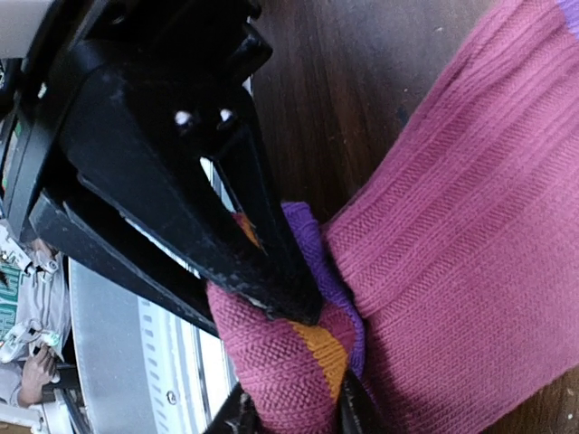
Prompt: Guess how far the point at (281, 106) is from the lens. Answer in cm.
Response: The point at (281, 106) sits about 13.2 centimetres away.

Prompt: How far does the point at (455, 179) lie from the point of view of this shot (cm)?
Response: It's 7.3 centimetres away.

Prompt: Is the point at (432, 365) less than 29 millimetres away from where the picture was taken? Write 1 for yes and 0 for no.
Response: 0

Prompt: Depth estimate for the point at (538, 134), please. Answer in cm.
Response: Estimated at 6.0 centimetres.

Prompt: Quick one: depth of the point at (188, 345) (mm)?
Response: I'd say 165 millimetres.

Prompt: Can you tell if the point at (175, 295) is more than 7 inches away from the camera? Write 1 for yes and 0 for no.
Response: 0

